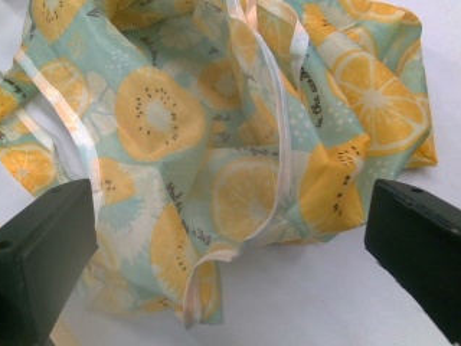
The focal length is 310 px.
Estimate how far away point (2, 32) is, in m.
0.293
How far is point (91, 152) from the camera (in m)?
0.149
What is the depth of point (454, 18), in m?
0.236
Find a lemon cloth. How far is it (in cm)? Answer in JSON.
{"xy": [198, 129], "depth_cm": 14.5}
